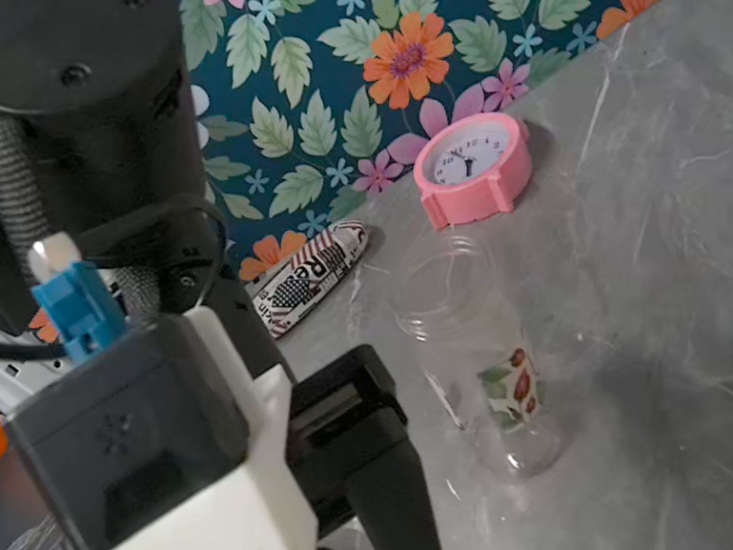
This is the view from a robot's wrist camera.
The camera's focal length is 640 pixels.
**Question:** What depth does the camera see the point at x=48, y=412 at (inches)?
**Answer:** 3.6 in

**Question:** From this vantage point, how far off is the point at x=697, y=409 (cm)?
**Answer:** 44.7 cm

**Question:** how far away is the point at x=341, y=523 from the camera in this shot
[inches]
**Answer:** 6.6 in

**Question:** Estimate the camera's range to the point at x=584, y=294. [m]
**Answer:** 0.548 m

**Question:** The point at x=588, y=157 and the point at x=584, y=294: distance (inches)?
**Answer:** 6.3 in

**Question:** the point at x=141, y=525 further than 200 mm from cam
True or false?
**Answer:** false

